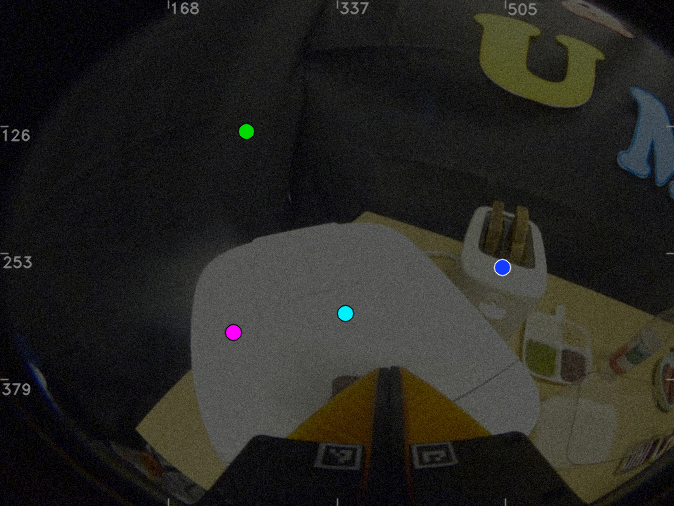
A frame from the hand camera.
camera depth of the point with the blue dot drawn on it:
29 centimetres.
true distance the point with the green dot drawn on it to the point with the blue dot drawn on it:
75 centimetres.
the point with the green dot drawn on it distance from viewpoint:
65 centimetres.
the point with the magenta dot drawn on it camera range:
21 centimetres.
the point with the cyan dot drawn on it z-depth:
23 centimetres.
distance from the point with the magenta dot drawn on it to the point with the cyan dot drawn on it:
11 centimetres.
